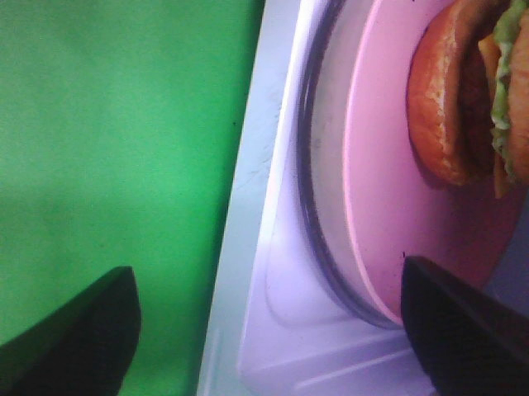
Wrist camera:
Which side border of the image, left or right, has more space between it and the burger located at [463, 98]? Left
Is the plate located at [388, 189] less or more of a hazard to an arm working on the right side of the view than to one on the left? More
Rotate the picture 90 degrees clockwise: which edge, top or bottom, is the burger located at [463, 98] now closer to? Bottom
